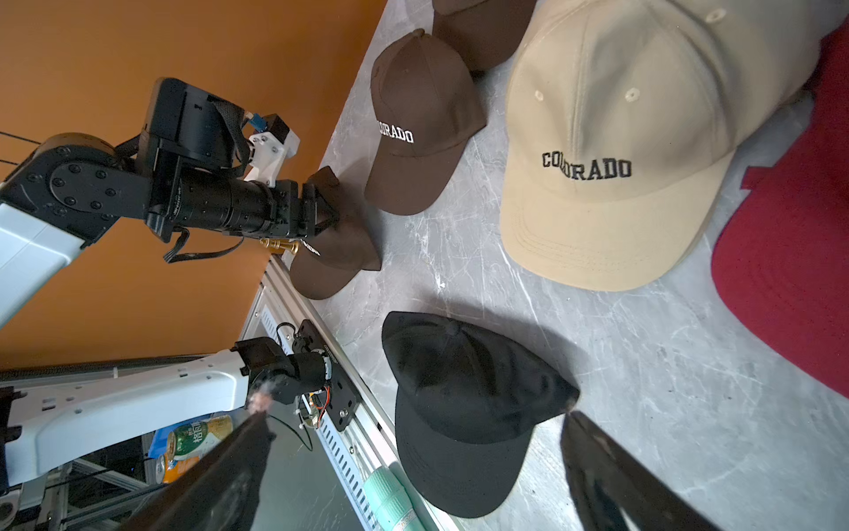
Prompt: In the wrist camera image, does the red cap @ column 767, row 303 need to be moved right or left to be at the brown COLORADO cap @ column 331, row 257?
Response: left

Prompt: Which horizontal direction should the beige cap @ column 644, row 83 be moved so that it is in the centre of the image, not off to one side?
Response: left

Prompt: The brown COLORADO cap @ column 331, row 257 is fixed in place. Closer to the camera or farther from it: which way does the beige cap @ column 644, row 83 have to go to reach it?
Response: farther

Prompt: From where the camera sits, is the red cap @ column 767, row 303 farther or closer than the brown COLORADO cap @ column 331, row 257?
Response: closer

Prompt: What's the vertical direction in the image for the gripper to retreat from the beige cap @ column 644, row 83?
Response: down

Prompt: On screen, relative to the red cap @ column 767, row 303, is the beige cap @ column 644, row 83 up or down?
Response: up

